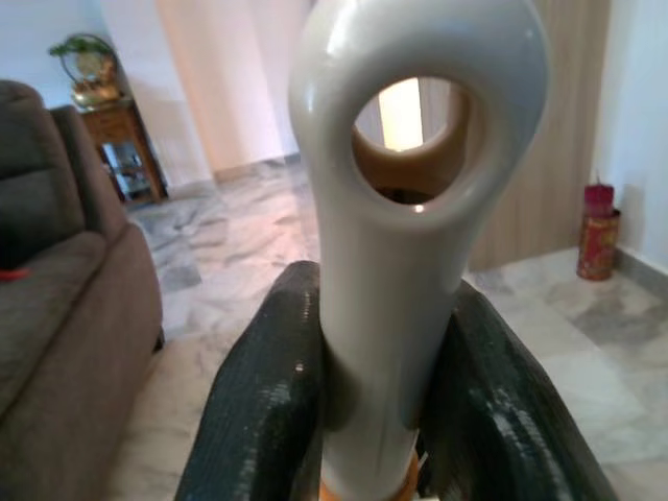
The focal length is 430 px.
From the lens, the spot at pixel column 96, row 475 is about 84 centimeters away.
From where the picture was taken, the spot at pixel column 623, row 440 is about 86 centimeters away.
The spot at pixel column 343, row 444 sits 8 centimeters from the camera.
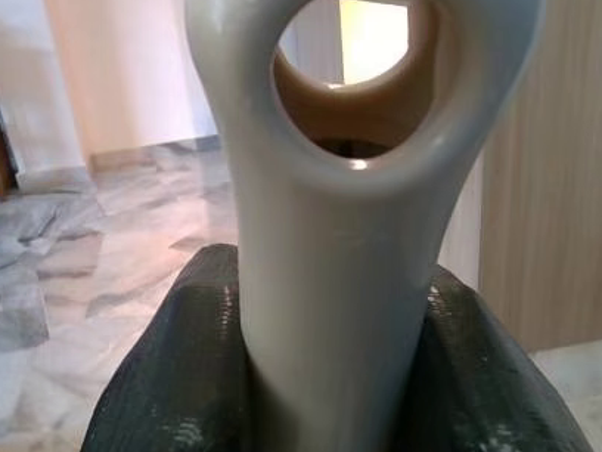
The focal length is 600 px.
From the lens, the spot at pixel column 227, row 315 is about 7 centimeters away.
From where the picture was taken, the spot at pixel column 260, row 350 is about 6 centimeters away.
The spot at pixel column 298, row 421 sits 7 centimeters from the camera.
